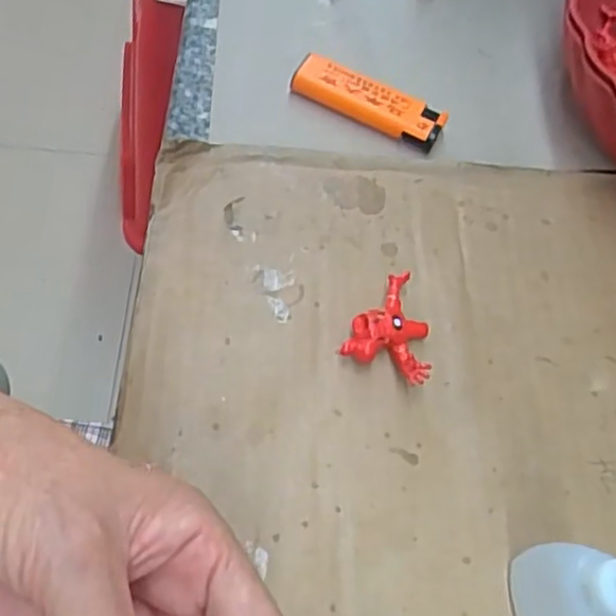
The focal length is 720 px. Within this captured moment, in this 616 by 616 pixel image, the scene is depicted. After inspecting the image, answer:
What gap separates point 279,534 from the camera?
26.8cm

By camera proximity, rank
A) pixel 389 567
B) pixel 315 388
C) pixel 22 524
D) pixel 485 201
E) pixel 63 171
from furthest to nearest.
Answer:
pixel 63 171, pixel 485 201, pixel 315 388, pixel 389 567, pixel 22 524

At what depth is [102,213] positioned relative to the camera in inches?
52.14

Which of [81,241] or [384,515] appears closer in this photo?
[384,515]

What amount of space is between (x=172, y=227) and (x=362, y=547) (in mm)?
156

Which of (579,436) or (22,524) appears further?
(579,436)

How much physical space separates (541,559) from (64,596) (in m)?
0.153

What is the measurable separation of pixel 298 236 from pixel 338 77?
9.7 centimetres

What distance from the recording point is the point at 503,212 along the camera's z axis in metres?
0.349

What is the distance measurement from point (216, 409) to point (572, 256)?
18.3 cm

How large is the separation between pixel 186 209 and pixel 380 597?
0.586ft

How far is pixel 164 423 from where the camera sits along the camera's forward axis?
0.917 feet

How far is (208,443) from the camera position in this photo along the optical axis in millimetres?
280

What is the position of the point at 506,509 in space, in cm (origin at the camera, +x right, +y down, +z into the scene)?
(7.6, 7.7, 28.7)

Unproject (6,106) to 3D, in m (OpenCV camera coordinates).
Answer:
(-0.854, -0.571, 1.952)

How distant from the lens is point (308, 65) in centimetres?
36.9

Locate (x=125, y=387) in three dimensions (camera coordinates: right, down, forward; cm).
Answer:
(-7.3, 3.2, 28.6)

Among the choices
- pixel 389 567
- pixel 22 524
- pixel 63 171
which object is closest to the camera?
pixel 22 524

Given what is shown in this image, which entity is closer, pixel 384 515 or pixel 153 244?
pixel 384 515

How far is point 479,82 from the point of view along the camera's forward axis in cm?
41.0

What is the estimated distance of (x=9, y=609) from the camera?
0.210 metres

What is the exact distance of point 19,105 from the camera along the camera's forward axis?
193.8 centimetres

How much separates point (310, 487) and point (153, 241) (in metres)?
0.126
